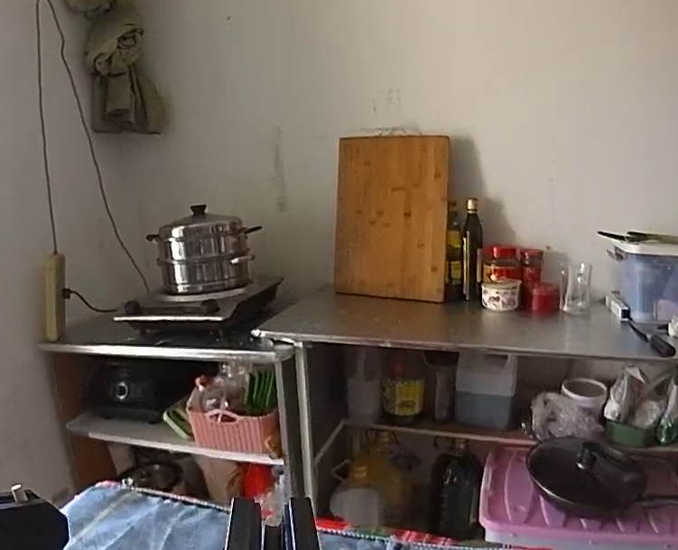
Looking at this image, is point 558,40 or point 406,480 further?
point 406,480

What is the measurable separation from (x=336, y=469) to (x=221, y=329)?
0.488 m

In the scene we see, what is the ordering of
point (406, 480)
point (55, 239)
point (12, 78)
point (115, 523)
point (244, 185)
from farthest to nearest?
1. point (244, 185)
2. point (406, 480)
3. point (55, 239)
4. point (12, 78)
5. point (115, 523)

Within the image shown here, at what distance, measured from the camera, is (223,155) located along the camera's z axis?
1.647 metres

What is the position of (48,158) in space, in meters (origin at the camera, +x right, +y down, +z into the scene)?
(-0.782, -0.354, 1.369)

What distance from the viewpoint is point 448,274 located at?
1456 millimetres

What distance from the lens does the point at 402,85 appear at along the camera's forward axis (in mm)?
1471

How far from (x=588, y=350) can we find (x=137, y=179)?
1.434 meters

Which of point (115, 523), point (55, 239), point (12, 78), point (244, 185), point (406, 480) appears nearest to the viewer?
point (115, 523)

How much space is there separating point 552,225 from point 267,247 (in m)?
0.818

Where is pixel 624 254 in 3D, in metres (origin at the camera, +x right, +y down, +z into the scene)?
(0.686, -0.075, 1.215)

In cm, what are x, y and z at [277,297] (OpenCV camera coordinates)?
(-17.8, 6.4, 161.7)

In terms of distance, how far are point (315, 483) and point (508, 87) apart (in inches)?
44.81

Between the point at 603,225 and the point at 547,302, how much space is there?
279mm

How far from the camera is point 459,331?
1.175 meters

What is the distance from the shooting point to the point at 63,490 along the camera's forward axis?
4.561 feet

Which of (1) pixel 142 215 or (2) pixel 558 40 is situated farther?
(1) pixel 142 215

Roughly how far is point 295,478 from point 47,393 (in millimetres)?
733

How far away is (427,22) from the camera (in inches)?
55.92

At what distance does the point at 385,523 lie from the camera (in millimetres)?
1428

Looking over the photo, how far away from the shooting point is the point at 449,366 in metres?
1.432

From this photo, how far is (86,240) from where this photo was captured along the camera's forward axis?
151.1 centimetres

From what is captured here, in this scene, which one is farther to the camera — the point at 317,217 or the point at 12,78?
the point at 317,217
